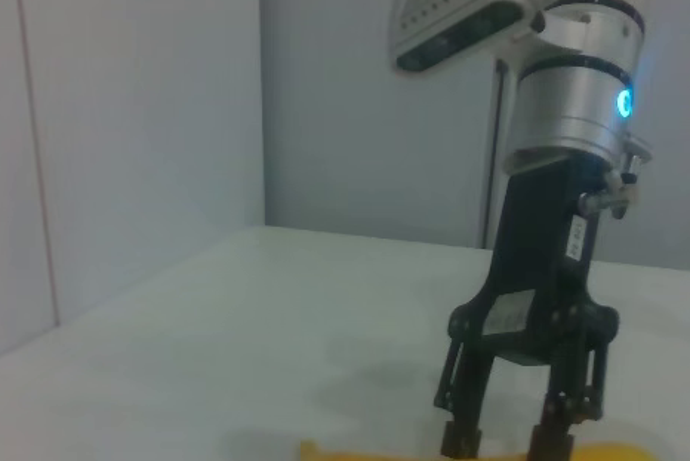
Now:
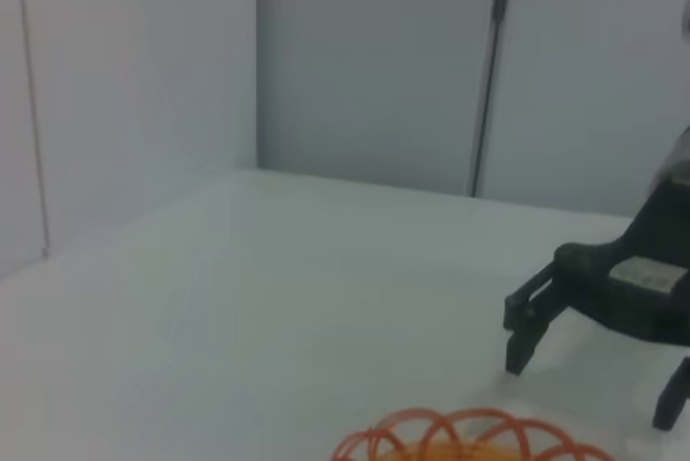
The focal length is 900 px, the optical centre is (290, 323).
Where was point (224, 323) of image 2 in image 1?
[234, 391]
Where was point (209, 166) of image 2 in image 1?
[215, 226]
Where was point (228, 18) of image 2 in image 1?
[230, 80]
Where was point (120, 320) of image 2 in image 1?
[129, 392]
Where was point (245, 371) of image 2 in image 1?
[257, 442]
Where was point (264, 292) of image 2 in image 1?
[274, 356]
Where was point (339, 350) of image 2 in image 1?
[353, 416]
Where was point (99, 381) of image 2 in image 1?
[109, 459]
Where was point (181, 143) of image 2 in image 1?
[186, 204]
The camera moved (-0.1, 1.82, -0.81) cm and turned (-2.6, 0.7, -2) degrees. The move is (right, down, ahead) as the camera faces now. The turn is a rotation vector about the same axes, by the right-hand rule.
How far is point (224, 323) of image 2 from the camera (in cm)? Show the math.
Match in image 1: (234, 391)
Lens distortion: small
Corrected for the turn = (234, 391) rotated by (2.6, -0.7, 2) degrees = (221, 348)
Shift in y = 348 - 323 = 25 px
Pixels from centre = 348 - 323 = 25 px
Depth = (focal length * move down - pixels from centre * move ahead) / shift = (900 * 1.82 - 25 * (-0.81)) / 25 = (1638 - (-20.25)) / 25 = 1658.25 / 25 = 66.3 cm
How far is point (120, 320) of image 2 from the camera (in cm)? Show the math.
Match in image 1: (129, 392)
Lens distortion: small
Corrected for the turn = (129, 392) rotated by (2.6, -0.7, 2) degrees = (116, 345)
Shift in y = 345 - 320 = 25 px
Pixels from centre = 345 - 323 = 22 px
Depth = (focal length * move down - pixels from centre * move ahead) / shift = (900 * 1.82 - 22 * (-0.81)) / 25 = (1638 - (-17.82)) / 25 = 1655.82 / 25 = 66.2 cm
